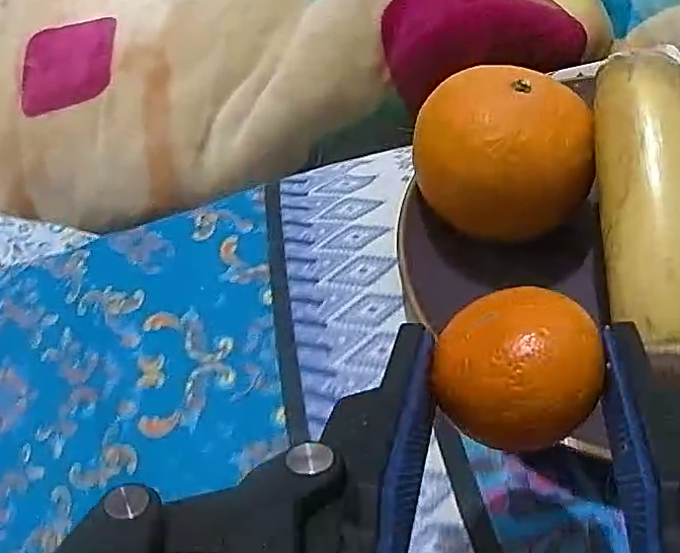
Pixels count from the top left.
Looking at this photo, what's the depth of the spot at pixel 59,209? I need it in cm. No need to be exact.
46 cm
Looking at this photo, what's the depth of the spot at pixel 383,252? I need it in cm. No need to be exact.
24 cm
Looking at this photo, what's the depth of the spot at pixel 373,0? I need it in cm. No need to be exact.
40 cm
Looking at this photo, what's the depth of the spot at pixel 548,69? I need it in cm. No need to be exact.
40 cm
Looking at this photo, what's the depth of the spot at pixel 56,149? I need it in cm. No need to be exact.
45 cm
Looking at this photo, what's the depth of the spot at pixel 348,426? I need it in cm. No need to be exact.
10 cm
